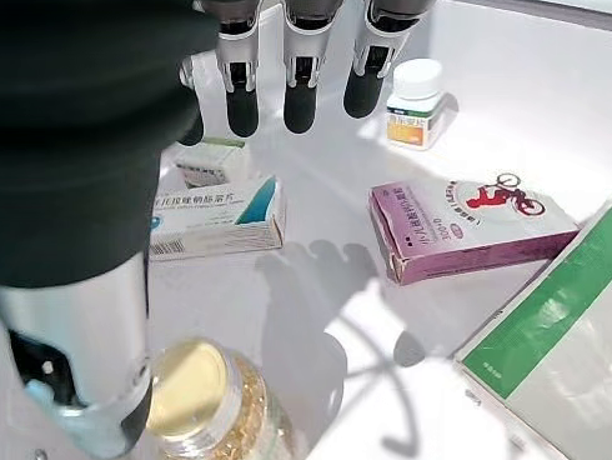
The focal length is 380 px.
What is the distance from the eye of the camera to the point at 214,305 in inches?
11.02

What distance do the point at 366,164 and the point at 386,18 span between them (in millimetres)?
241

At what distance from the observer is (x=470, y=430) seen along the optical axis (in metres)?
0.210

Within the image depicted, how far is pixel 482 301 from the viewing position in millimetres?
258

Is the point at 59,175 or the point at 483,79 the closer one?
the point at 59,175

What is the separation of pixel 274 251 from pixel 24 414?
0.598 feet

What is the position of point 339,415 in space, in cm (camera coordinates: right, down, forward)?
(1.8, 10.5, 22.6)

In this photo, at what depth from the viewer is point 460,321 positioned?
0.252m

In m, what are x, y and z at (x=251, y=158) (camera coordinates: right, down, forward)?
(-0.051, -0.067, 0.355)

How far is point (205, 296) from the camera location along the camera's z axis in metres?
0.285

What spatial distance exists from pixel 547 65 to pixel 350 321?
0.231 meters

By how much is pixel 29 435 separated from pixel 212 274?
15.8 centimetres

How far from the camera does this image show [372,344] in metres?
0.250

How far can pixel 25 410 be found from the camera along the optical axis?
0.497 ft

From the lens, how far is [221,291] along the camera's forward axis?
286 millimetres

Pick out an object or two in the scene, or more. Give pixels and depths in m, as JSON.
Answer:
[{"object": "jar", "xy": [211, 409], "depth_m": 0.149}]
